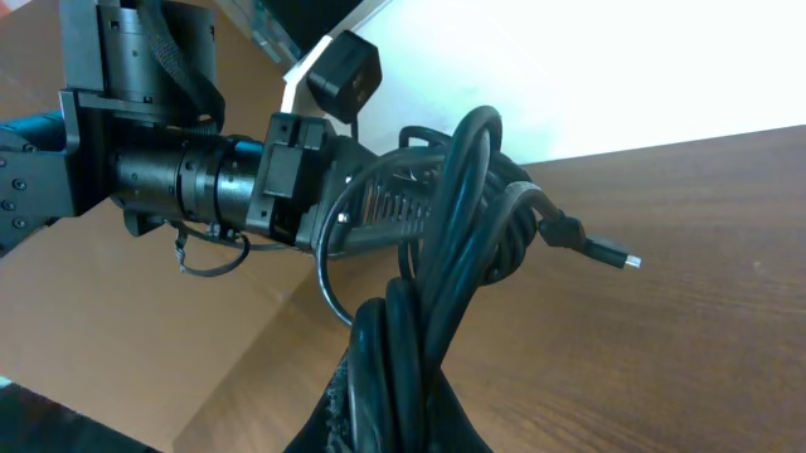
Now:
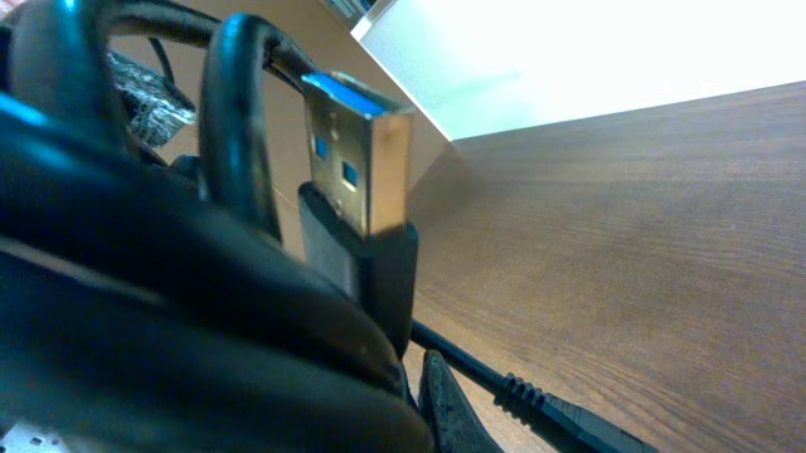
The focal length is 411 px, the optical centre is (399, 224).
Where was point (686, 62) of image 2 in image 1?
[587, 124]
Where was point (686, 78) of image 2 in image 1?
[588, 138]
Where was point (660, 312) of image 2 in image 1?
[579, 342]
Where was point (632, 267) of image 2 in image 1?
[553, 302]
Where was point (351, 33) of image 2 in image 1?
[287, 79]
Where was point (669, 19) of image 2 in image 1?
[572, 88]
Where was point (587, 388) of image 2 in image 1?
[520, 417]
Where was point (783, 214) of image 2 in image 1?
[668, 253]
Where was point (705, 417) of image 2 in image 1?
[622, 433]
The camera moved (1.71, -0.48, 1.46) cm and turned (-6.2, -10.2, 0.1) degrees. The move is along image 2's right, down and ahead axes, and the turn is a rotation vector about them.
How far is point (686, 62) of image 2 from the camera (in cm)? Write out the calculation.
Match in image 1: (587, 124)
Lens distortion: small
Corrected for the turn = (587, 124) rotated by (6.2, 10.2, -0.1) degrees = (693, 61)
Disparity in x = 693 − 686 = 7 px, too small to triangulate
Estimated depth ≈ 51.6 cm
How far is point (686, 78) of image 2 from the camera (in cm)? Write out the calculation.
Match in image 1: (588, 138)
Lens distortion: small
Corrected for the turn = (588, 138) rotated by (6.2, 10.2, -0.1) degrees = (694, 77)
Disparity in x = 694 − 686 = 8 px, too small to triangulate
Estimated depth ≈ 53.5 cm
